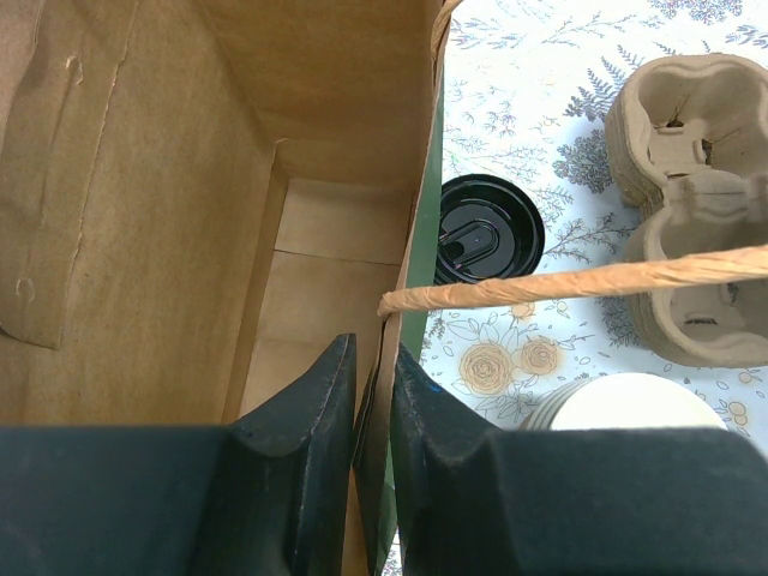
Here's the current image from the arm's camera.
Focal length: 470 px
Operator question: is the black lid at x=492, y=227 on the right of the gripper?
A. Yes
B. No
A. Yes
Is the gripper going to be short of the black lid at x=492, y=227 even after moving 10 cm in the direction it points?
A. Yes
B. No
A. Yes
